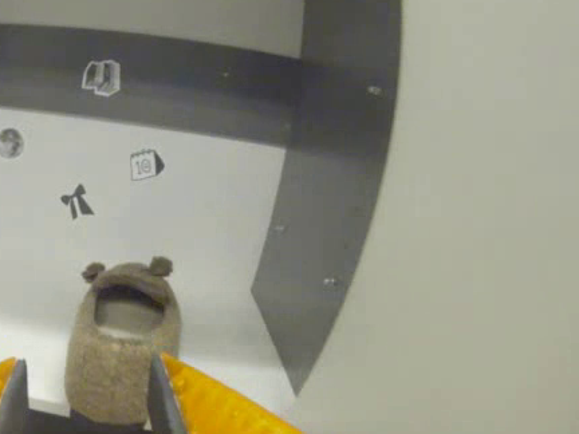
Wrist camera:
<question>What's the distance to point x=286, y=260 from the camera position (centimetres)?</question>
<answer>44.5 centimetres.</answer>
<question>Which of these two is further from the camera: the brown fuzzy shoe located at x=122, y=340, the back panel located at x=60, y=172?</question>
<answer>The back panel.</answer>
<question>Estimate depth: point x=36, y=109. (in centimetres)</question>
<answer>42.2 centimetres.</answer>
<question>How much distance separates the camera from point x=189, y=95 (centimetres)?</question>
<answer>46.6 centimetres.</answer>
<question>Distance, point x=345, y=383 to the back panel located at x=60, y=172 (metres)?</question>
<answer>0.412 metres.</answer>
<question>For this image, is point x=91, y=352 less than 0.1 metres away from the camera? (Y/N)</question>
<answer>N.</answer>
